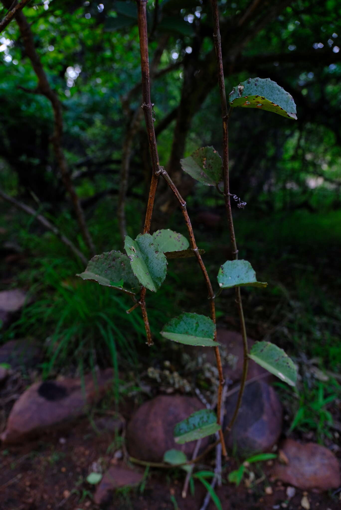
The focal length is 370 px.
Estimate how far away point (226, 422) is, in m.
0.731
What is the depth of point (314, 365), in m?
0.900
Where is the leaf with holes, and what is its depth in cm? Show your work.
Position in the image: (263, 97)
Edge pixels: (232, 90), (295, 105)
Apparent span = √((295 - 232)² + (105 - 90)²) = 65 px
Actual span ≈ 5.3 cm
Depth = focal length · actual span / apparent span = 370 · 5.3 / 65 = 30.2 cm
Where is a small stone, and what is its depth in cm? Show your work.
Position in the image: (116, 482)
Edge pixels: (93, 496), (136, 471)
Apparent span = √((136 - 93)² + (496 - 471)²) = 50 px
Actual span ≈ 9.3 cm
Depth = focal length · actual span / apparent span = 370 · 9.3 / 50 = 68.8 cm
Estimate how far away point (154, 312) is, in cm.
96.4
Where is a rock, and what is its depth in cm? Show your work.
Position in the image: (160, 427)
Edge pixels: (129, 453), (196, 399)
Apparent span = √((196 - 129)² + (453 - 399)²) = 86 px
Actual span ≈ 17.3 cm
Depth = focal length · actual span / apparent span = 370 · 17.3 / 86 = 74.4 cm
